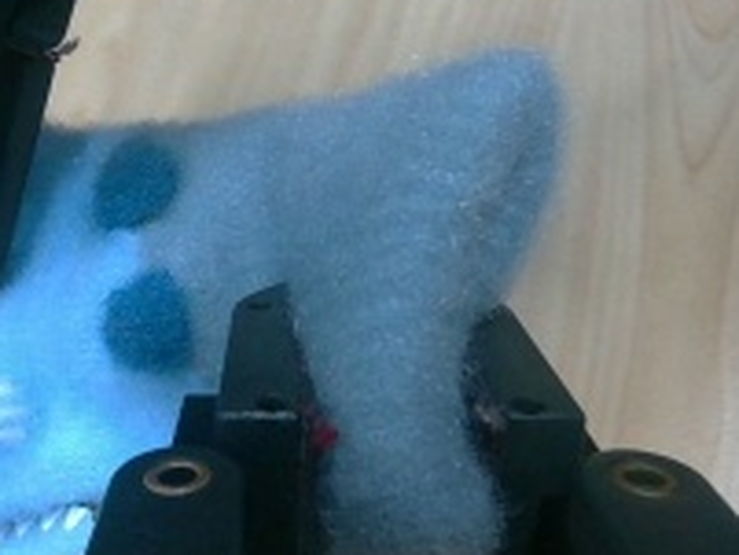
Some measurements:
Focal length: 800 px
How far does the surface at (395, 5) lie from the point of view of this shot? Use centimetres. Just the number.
28.6
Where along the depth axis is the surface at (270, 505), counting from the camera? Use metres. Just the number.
0.076
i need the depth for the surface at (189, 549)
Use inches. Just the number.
2.4
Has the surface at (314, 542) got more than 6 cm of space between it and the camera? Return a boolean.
True
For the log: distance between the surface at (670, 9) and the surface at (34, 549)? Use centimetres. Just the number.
23.2
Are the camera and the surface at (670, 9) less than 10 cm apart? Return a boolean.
False
